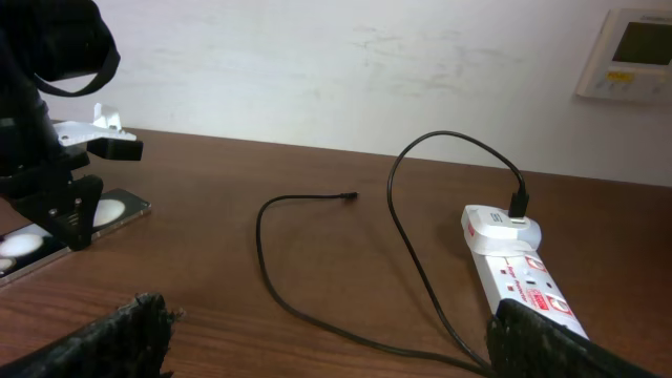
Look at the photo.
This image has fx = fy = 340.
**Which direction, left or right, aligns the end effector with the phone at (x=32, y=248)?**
Left, that's it.

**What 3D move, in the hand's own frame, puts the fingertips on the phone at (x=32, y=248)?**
Shift 30.4 cm left, 12.5 cm down and 20.9 cm forward.

